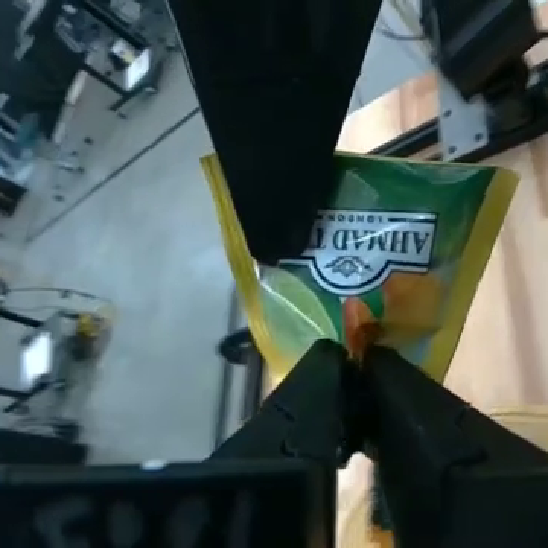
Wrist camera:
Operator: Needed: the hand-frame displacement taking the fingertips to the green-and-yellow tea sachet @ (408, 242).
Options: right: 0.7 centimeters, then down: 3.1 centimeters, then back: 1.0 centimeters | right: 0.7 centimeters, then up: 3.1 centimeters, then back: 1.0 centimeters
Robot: right: 0.7 centimeters, then up: 3.1 centimeters, then back: 1.0 centimeters
